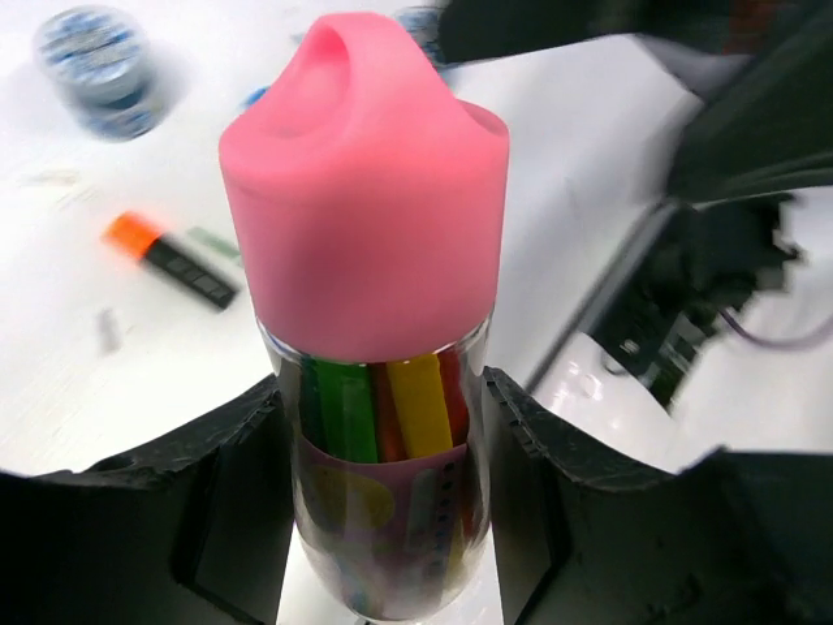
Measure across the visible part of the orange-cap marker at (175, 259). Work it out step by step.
Actual size: about 10.6 cm
Edge pixels: (113, 222), (233, 295)
Size in pixels = sqrt((233 - 113)^2 + (295 - 222)^2) = 140 px
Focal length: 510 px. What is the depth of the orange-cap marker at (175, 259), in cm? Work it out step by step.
Distance from the camera = focal length * actual size / size in pixels = 510 * 10.6 / 140 = 38.6 cm
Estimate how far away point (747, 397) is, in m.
0.535
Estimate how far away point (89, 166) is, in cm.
40.8
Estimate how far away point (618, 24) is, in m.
0.170
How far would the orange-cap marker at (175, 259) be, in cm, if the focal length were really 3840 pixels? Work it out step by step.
Distance from the camera = focal length * actual size / size in pixels = 3840 * 10.6 / 140 = 290.7 cm
